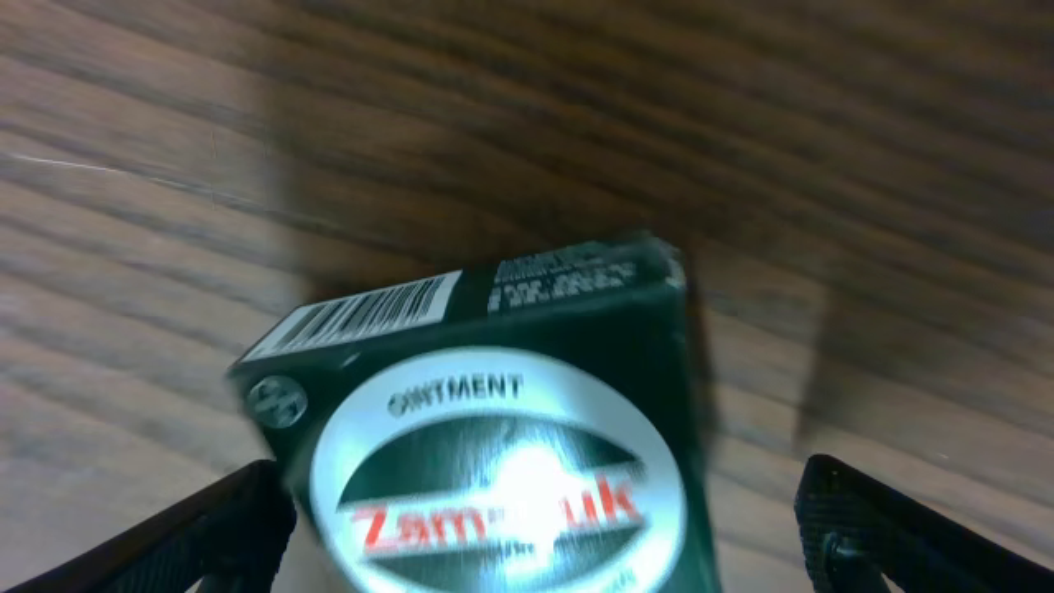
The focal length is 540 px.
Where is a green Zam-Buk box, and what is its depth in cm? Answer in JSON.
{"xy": [466, 396], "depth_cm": 7.3}
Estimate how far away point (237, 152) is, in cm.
8.8
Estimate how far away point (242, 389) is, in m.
0.075
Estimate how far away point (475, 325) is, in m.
0.071
